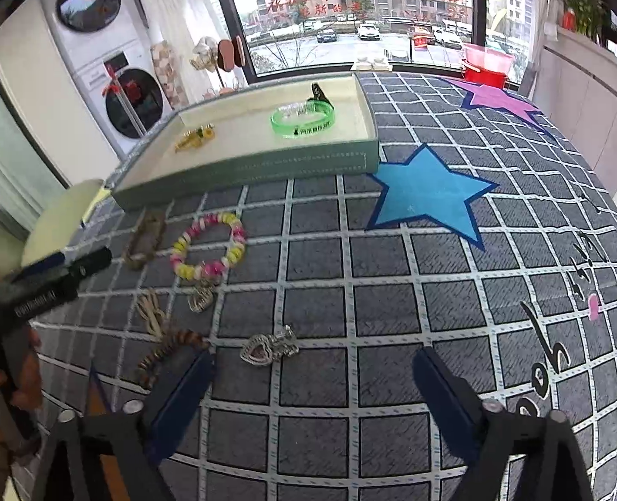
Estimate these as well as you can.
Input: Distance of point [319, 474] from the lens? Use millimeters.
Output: Close to 100 mm.
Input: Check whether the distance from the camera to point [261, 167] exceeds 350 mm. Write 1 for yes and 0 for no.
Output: 0
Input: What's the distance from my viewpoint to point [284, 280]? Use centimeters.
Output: It's 17.3 cm away.
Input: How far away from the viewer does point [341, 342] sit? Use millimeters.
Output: It's roughly 142 mm from the lens.
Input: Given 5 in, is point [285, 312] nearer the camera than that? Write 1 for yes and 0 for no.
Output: 0
